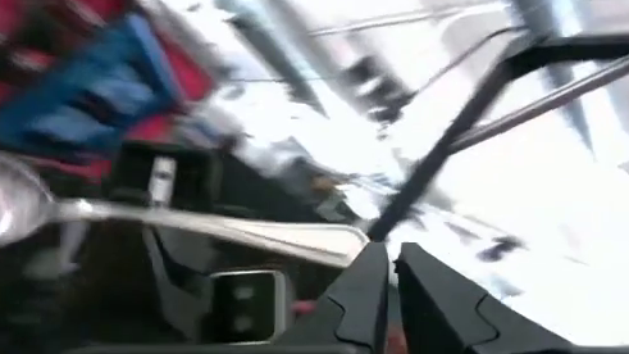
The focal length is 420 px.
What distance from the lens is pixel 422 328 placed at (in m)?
0.077

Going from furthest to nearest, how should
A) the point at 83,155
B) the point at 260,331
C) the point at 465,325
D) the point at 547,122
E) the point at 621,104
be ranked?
the point at 547,122, the point at 621,104, the point at 83,155, the point at 260,331, the point at 465,325

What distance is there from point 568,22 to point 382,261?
2.195 meters

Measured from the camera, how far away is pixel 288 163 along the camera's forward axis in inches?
178.56

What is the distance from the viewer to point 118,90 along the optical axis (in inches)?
44.74

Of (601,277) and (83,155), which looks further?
(601,277)

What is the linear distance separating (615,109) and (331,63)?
7.518ft

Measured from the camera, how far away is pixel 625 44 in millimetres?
518

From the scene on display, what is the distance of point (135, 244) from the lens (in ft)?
0.577

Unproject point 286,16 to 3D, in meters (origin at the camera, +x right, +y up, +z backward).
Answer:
(-0.245, 1.442, -3.802)

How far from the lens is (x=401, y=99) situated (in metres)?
3.601

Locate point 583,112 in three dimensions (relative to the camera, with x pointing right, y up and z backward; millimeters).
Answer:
(1684, 407, -2462)

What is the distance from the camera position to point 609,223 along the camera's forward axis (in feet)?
9.454

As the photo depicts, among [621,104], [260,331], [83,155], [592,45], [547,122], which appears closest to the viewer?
[260,331]

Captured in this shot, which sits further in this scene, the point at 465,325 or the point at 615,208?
the point at 615,208

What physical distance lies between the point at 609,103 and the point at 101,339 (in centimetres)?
297.9

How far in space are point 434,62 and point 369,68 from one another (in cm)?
64.2

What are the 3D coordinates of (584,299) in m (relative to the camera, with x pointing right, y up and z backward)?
(2.198, -0.995, -3.149)

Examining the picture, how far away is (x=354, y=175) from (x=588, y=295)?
2.372 meters

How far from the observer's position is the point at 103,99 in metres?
1.113

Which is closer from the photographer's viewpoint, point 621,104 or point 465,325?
point 465,325

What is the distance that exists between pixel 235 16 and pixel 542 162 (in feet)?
9.496

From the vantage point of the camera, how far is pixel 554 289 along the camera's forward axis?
331.4 cm
